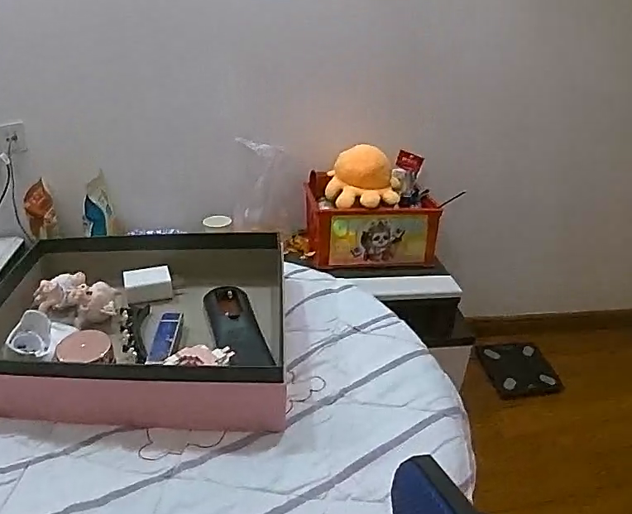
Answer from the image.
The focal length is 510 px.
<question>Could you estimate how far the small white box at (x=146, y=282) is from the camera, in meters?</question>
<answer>0.508 meters</answer>
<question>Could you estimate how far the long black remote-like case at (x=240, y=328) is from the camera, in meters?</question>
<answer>0.455 meters</answer>
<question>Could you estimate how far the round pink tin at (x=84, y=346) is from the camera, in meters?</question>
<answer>0.357 meters</answer>
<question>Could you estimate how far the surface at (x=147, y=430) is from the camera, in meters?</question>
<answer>0.354 meters</answer>
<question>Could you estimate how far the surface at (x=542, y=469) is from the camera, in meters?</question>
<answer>1.224 meters</answer>
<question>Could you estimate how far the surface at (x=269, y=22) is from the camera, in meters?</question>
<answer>1.221 meters</answer>
